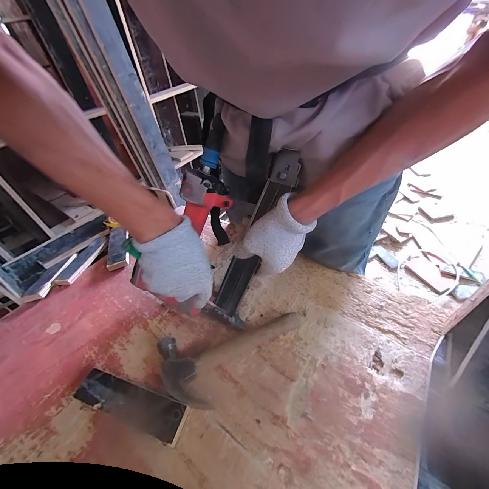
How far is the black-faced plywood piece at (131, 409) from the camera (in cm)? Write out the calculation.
Endpoints: (83, 380), (179, 427)
Physical size ≈ 16.2 cm
Size in the image = √((179 − 83)² + (427 − 380)²) = 107 px
Focal length ≈ 230 px
Depth = focal length × physical size / size in the image = 230 × 16.2 / 107 = 34.8 cm
